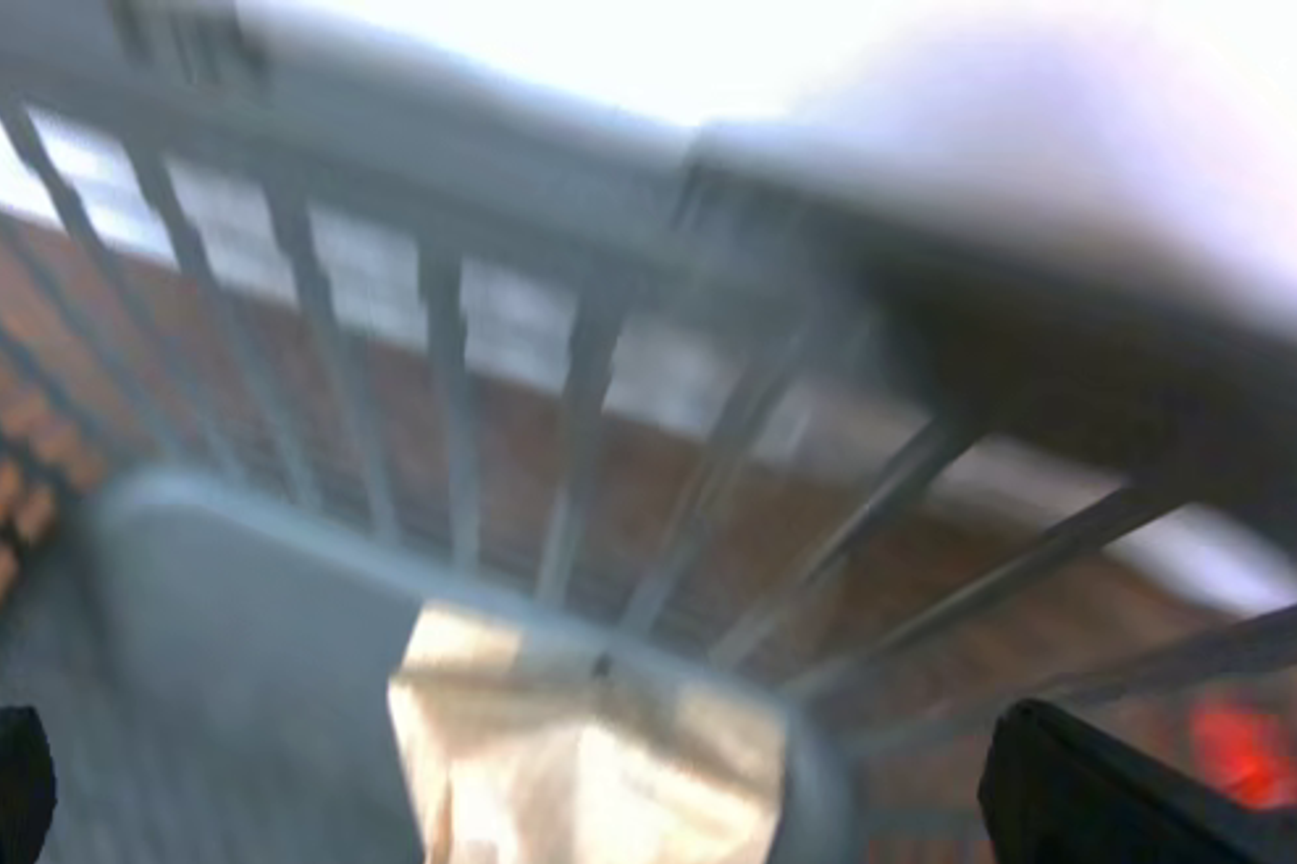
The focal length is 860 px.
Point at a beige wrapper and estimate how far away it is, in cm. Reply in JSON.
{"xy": [594, 773], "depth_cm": 34.6}
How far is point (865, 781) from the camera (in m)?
0.340
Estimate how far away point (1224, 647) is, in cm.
19.1
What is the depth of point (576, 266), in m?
0.174
